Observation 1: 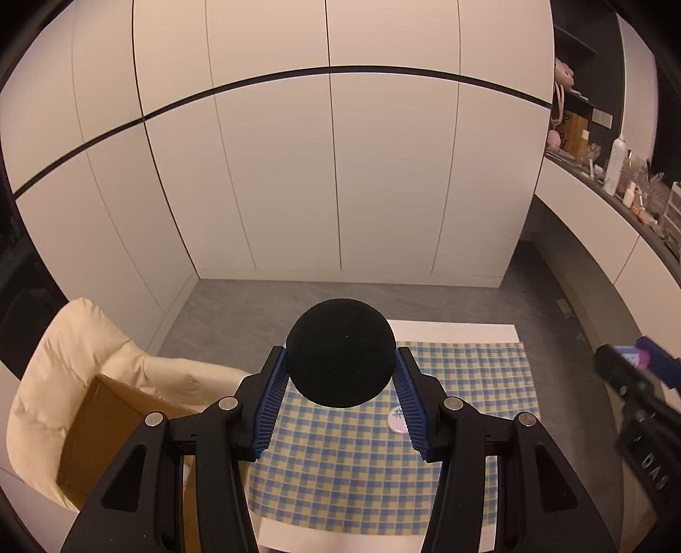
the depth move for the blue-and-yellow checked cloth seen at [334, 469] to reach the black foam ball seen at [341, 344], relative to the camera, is closer
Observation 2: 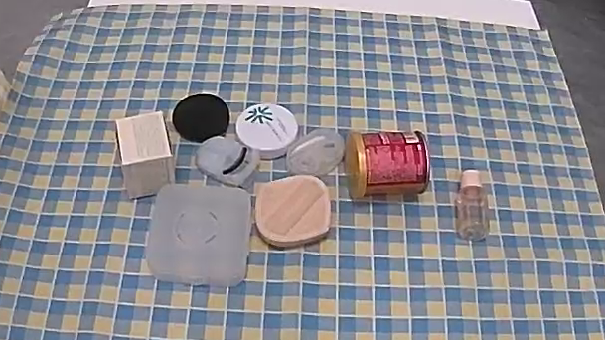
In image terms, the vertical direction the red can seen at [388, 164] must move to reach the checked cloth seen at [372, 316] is down.
